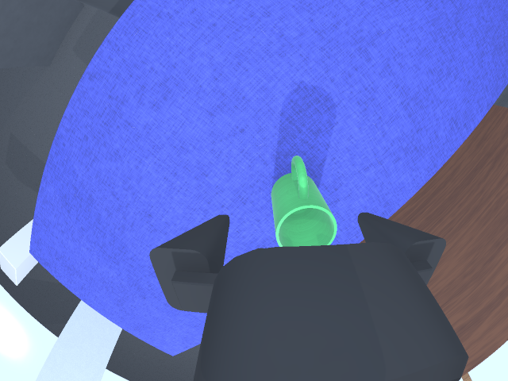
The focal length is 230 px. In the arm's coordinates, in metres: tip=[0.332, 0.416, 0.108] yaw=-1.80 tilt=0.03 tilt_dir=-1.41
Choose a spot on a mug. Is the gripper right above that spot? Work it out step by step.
Mug: pixel (303, 220)
Spot straight below the gripper: (273, 141)
Offset right in the picture ≈ 0.041 m
Offset up in the picture ≈ -0.103 m
Picture right, in the arm's axes = (cos(yaw), sin(yaw)) = (cos(-1.80), sin(-1.80)) = (-0.227, -0.974)
Picture up, in the arm's axes = (-sin(yaw), cos(yaw)) = (0.974, -0.227)
Move = offset right · picture right + offset up · picture up = 0.041 · (-0.227, -0.974) + (-0.103) · (0.974, -0.227) = (-0.110, -0.017) m
Target = tip + move = (0.332, 0.416) + (-0.110, -0.017) = (0.222, 0.399) m
Length of the move = √((-0.110)² + (-0.017)²) = 0.111 m
Lined up (within 0.02 m)? 0.111 ≥ 0.02, so no
